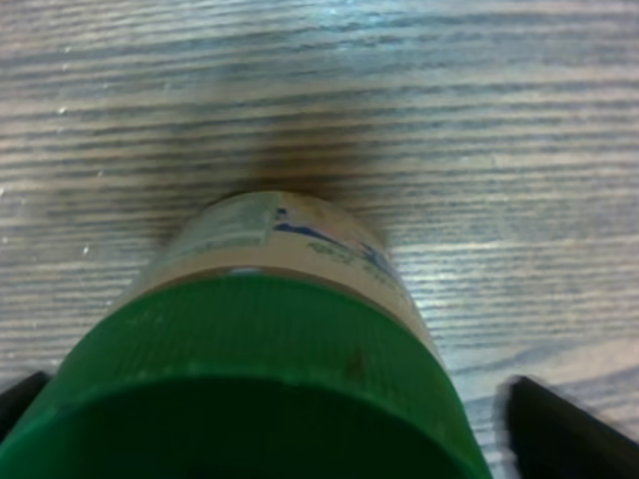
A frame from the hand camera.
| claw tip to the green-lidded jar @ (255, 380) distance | 5 cm |
